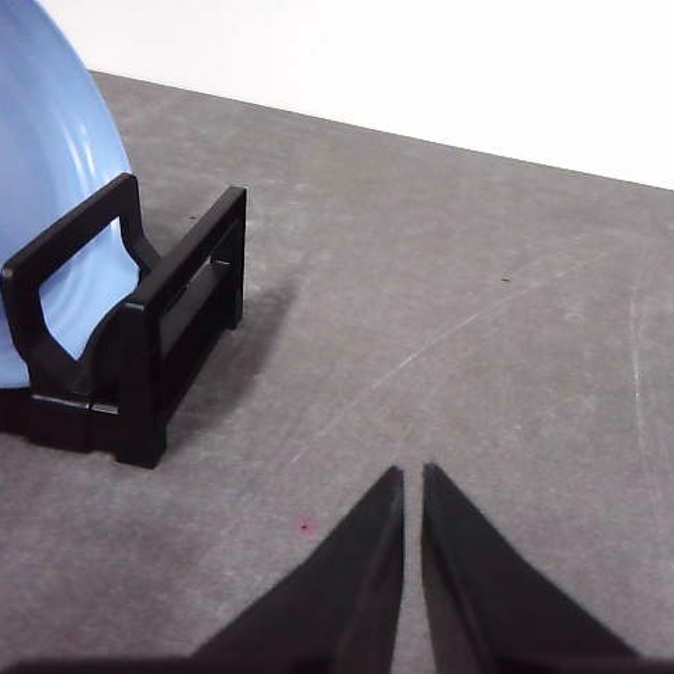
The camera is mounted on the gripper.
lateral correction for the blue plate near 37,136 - left: 18.8 centimeters
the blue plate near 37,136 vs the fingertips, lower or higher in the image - higher
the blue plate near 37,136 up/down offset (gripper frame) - up: 4.9 centimeters
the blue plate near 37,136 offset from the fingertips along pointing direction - 23.0 centimeters
